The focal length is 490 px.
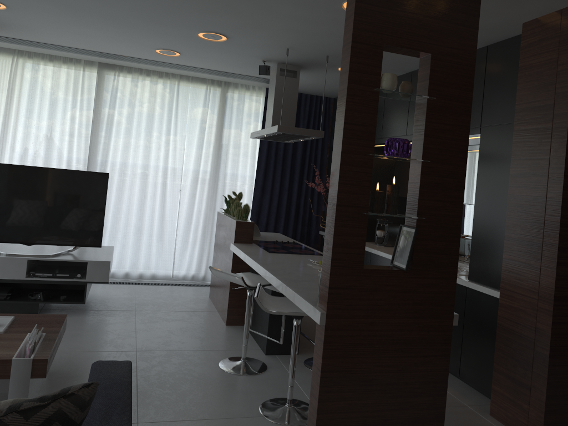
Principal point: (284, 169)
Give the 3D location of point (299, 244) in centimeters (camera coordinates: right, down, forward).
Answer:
(16, 74, 481)

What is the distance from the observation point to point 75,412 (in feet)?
4.81

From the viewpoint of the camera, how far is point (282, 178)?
647cm

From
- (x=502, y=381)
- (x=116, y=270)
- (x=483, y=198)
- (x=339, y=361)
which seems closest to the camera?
(x=339, y=361)

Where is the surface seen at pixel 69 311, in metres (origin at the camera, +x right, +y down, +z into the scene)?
(-1.96, 1.30, 4.47)

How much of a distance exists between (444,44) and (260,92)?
3988mm

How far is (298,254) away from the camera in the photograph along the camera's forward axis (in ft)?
13.7

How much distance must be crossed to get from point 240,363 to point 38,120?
12.5 feet

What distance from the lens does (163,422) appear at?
8.74ft

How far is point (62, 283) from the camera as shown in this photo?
14.1 ft

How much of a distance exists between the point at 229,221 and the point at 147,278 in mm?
1808

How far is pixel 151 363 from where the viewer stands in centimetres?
347

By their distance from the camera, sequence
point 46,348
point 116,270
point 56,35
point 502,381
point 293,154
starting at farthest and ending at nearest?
point 293,154
point 116,270
point 56,35
point 502,381
point 46,348

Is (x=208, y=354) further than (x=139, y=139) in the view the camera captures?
No

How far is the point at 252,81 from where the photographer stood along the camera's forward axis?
19.6ft

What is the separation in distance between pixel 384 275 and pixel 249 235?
2.26 metres

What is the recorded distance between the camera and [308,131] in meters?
4.42

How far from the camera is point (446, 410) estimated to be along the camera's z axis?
3155 millimetres

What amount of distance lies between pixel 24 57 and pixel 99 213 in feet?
7.63

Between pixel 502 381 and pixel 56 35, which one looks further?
pixel 56 35

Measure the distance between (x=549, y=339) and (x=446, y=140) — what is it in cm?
131

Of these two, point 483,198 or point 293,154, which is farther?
point 293,154

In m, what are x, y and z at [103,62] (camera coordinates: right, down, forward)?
(-2.11, -1.25, 5.73)
